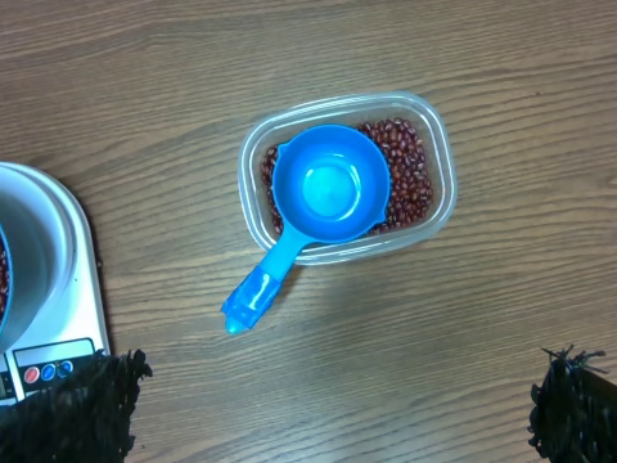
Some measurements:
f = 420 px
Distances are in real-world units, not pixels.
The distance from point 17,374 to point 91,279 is 4.0 inches.
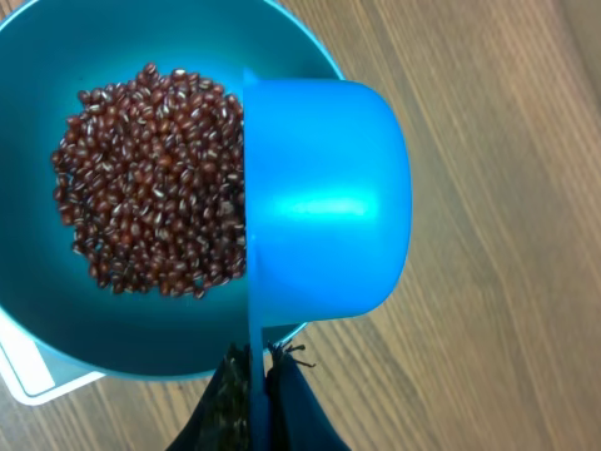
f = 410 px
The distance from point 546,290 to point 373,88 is 8.6 inches.
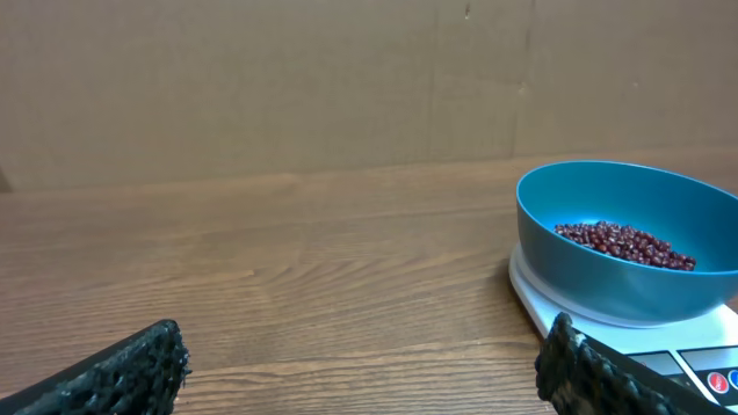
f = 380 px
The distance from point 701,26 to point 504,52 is 12.5 inches.
